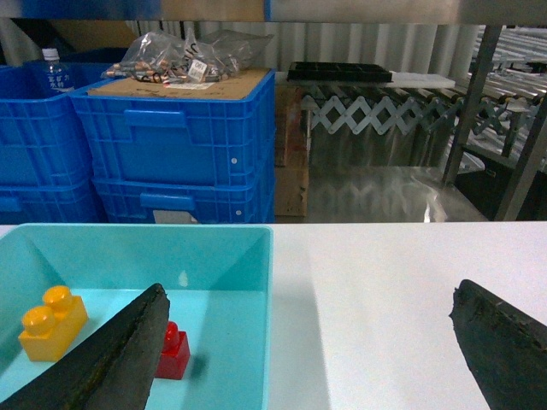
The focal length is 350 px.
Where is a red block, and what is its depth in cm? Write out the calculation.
Location: (175, 354)
Edges: (169, 378), (181, 331)
Size in pixels = √((181 − 169)² + (378 − 331)²) = 49 px
True size ≈ 4.8 cm
Distance = focal length × true size ÷ size in pixels = 350 × 4.8 ÷ 49 = 34.3 cm
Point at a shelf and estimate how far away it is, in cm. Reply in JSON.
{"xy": [472, 102], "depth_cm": 121.2}
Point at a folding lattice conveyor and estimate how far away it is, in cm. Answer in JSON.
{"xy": [385, 112], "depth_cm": 149.5}
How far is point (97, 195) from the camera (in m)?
0.695
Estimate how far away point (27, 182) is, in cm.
62.3
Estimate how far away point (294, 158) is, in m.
1.108
